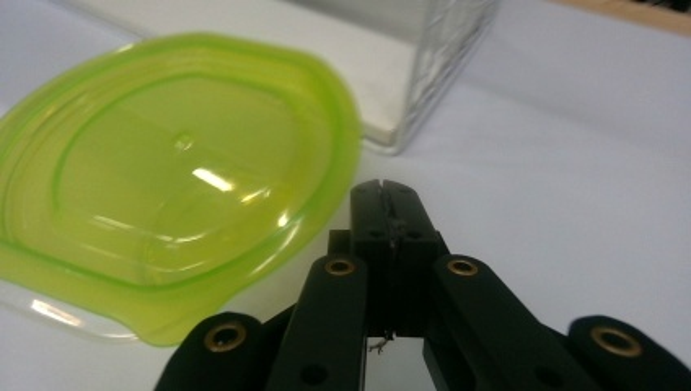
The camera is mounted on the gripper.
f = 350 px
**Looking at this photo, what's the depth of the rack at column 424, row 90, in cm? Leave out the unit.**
20

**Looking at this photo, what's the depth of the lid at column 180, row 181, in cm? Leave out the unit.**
16

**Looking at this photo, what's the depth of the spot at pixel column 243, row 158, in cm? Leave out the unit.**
17

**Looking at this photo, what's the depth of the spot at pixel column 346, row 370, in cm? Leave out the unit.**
5

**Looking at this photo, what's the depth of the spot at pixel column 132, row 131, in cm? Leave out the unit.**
18

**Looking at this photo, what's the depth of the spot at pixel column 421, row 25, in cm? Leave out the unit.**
23

